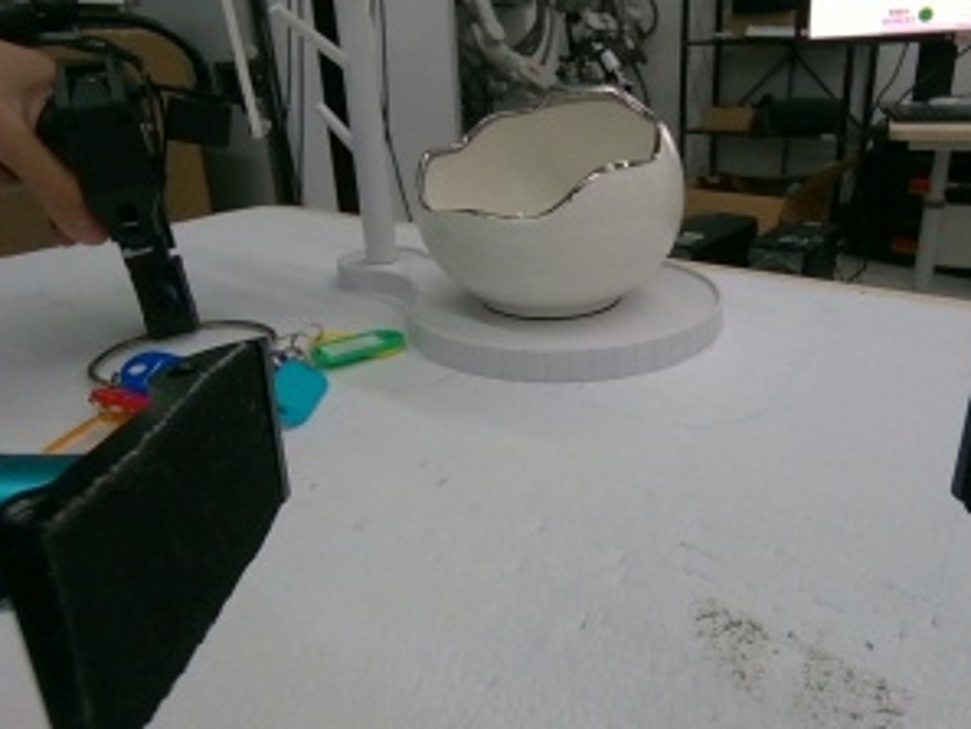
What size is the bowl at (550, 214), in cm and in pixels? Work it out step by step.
True size ≈ 12.1 cm
Edge pixels: (434, 257), (677, 162)
Size in pixels = √((677 − 434)² + (257 − 162)²) = 261 px
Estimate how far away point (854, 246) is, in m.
2.548
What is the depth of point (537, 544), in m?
0.207
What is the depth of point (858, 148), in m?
2.711
